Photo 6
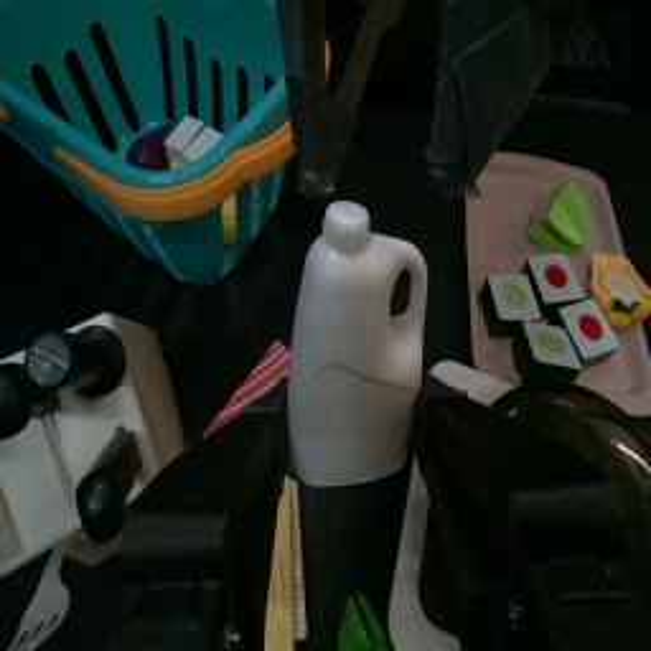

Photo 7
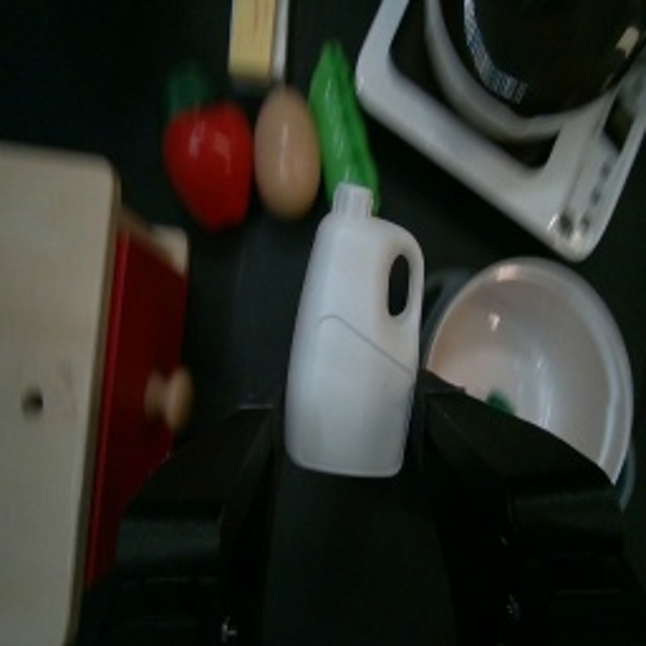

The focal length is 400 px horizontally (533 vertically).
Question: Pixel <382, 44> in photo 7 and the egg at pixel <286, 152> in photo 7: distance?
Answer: Best guess: 7.7 cm.

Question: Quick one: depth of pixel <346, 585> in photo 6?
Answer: Depth: 23.3 cm.

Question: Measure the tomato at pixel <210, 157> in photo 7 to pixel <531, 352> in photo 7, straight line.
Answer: roughly 21.0 cm

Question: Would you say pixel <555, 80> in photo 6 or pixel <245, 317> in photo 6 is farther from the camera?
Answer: Probably pixel <555, 80> in photo 6.

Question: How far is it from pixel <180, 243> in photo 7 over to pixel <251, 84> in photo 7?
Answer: 8.6 cm

